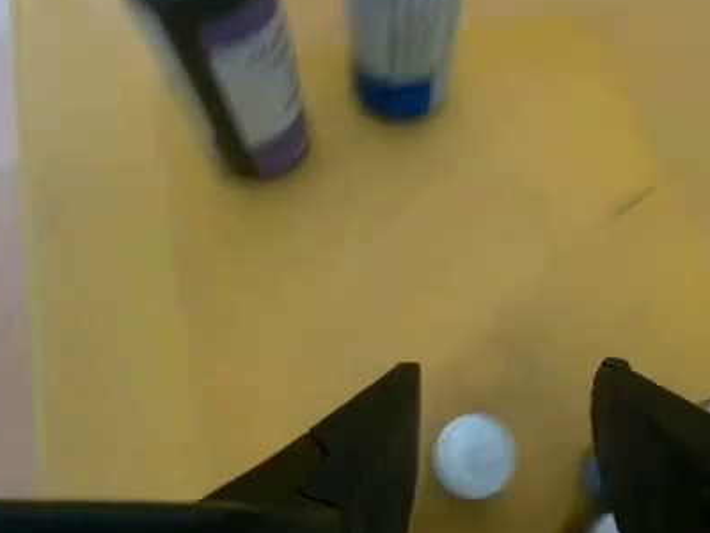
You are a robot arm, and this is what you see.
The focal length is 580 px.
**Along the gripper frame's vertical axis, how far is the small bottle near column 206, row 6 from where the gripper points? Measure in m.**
0.070 metres up

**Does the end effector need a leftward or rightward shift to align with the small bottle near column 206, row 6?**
left

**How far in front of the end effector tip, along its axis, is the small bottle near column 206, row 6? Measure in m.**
0.036 metres

